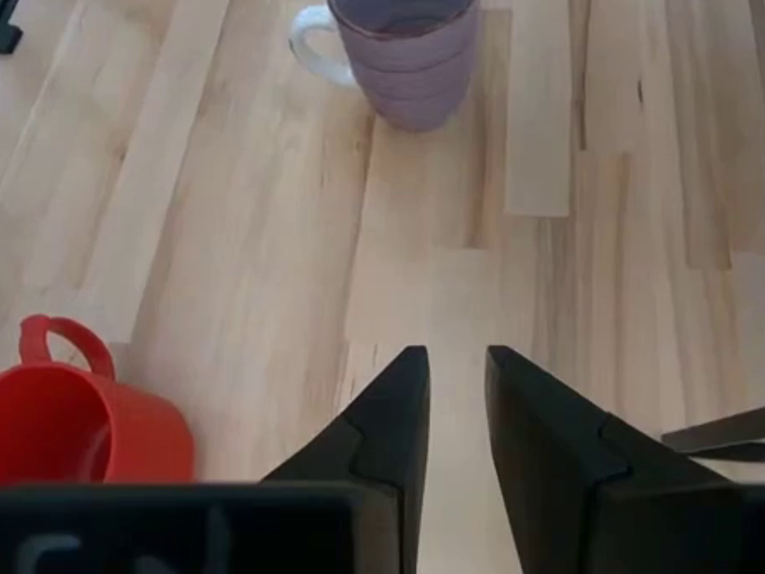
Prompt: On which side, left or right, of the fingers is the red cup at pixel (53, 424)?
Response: Left.

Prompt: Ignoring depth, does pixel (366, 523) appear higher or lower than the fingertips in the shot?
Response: Lower.

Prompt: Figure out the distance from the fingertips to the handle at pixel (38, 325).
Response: 25.8 cm.

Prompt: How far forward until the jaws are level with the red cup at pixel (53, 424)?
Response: 14.6 cm.

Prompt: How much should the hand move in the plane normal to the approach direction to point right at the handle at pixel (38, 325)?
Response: 19.8 cm to the left and 6.6 cm down.

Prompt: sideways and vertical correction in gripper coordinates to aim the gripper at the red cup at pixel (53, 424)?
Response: 20.1 cm to the left and 12.1 cm down.

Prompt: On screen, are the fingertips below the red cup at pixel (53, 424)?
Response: No.

